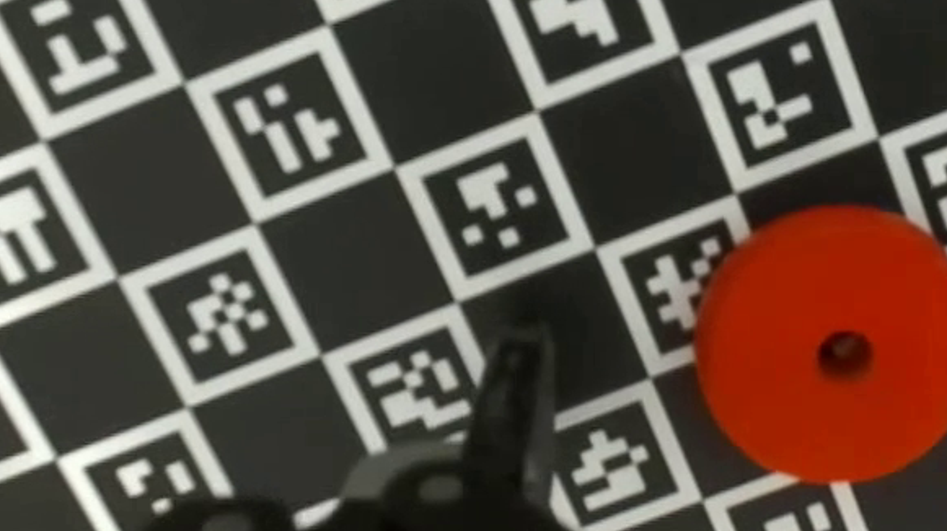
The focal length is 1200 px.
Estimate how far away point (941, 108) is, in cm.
15.5
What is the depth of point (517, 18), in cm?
15.1
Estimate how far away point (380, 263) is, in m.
0.158
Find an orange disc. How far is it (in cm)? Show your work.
Position in the image: (836, 323)
Opposite edges: (836, 207), (836, 479)
Size in the image = 479 - 207 = 272 px
Physical size ≈ 3.6 cm
Distance from the camera = focal length * physical size / size in the image = 1200 * 3.6 / 272 = 15.9 cm
